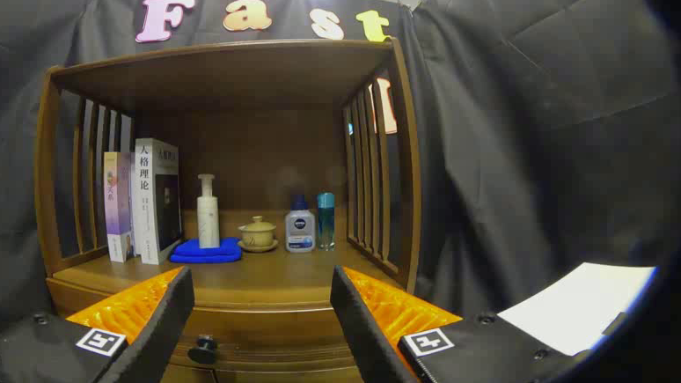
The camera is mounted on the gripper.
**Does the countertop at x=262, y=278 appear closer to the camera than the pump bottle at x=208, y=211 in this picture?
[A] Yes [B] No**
[A]

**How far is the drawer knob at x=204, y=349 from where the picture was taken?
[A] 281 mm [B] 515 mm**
[A]

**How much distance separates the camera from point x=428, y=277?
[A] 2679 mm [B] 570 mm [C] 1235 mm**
[C]

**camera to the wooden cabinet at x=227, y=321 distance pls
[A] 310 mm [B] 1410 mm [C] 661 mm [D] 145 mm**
[A]

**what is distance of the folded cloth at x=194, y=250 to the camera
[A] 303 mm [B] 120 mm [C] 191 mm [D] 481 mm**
[D]

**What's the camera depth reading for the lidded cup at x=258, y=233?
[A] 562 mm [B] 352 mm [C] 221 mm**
[A]

